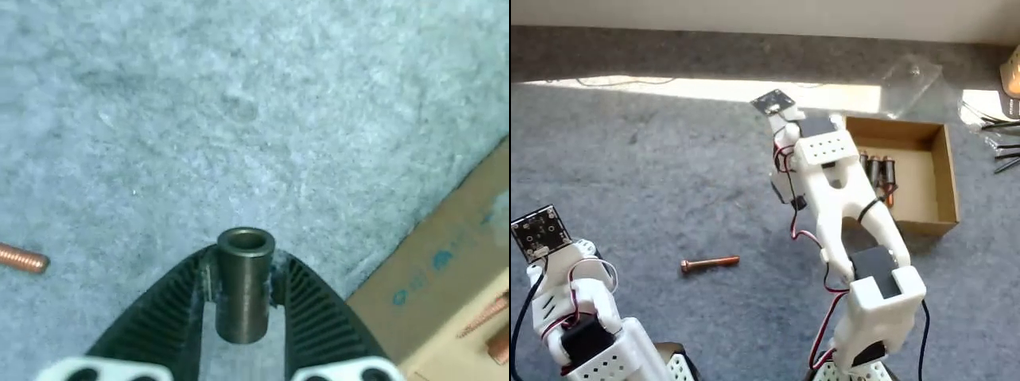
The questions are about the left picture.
The sleeve at pixel (244,296) is at a depth of 0.115 m.
The camera is separated from pixel (412,129) by 0.148 m.
The actual distance between the sleeve at pixel (244,296) and pixel (252,80) is close to 0.083 m.
Pixel (101,73) has a depth from the camera of 0.141 m.
As the crow flies, pixel (73,179) to pixel (255,80) is 0.090 m.
The distance of pixel (101,73) from pixel (245,237) is about 0.087 m.
Looking at pixel (53,357) and pixel (73,179), the one further back is pixel (53,357).
